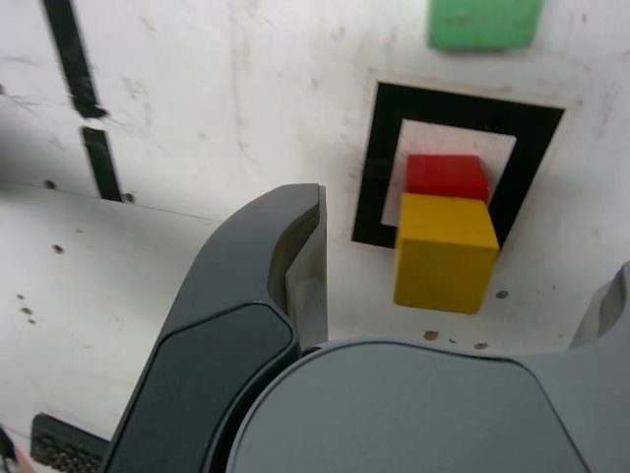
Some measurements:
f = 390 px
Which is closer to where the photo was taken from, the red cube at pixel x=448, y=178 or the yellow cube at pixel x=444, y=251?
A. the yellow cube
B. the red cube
A.
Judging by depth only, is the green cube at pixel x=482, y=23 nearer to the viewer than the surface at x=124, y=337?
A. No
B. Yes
B.
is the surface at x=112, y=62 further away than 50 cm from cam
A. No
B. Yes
A.
